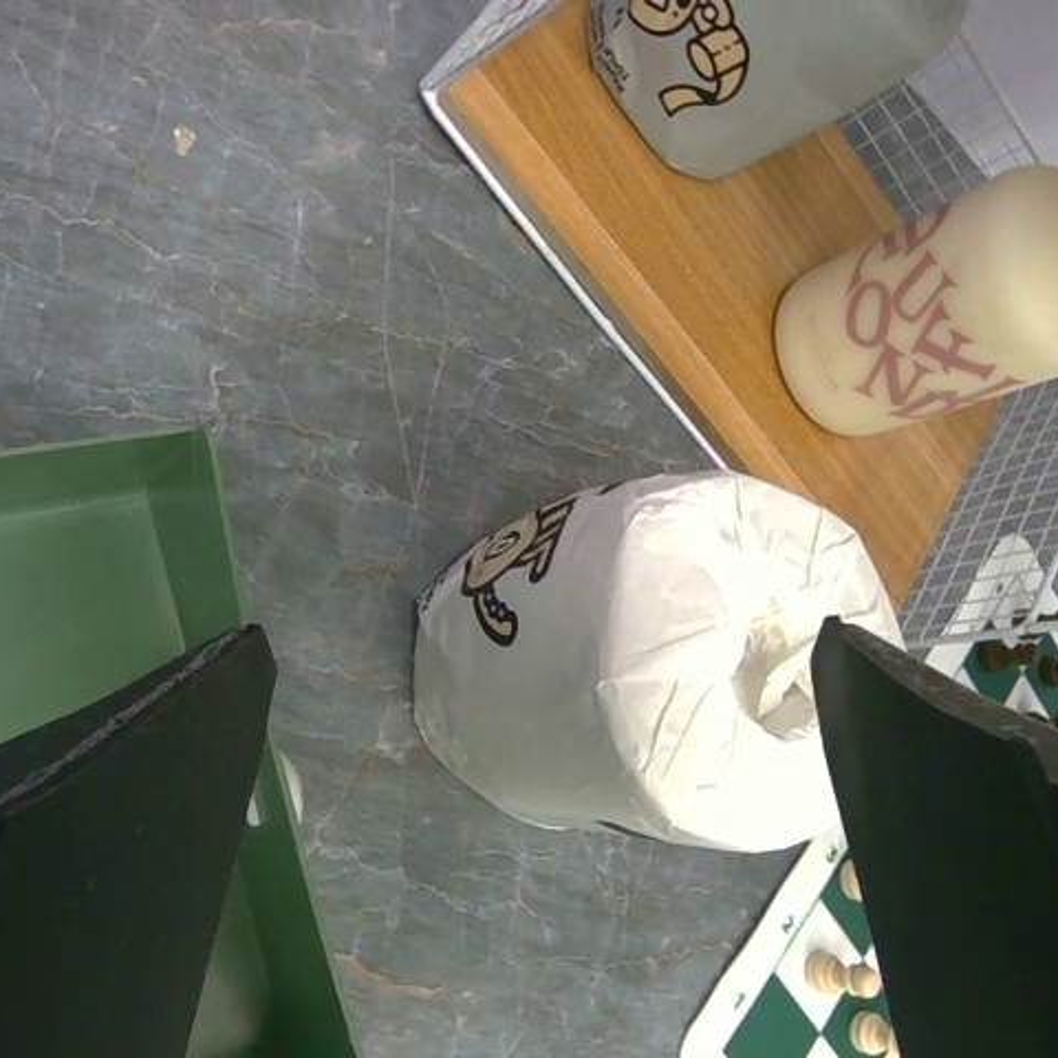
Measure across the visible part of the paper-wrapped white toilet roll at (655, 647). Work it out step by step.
True span ≈ 9.1 cm
Edges: (633, 833), (677, 474)
Span in the image = √((677 - 633)² + (833 - 474)²) = 362 px
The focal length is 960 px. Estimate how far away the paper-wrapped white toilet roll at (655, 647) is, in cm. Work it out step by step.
Distance = focal length × true span / span in the image = 960 × 9.1 / 362 = 24.1 cm
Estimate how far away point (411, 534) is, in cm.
31.7
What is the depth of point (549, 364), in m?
0.361
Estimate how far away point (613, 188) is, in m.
0.377
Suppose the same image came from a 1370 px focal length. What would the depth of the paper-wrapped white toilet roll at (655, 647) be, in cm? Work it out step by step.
Distance = focal length × true span / span in the image = 1370 × 9.1 / 362 = 34.4 cm
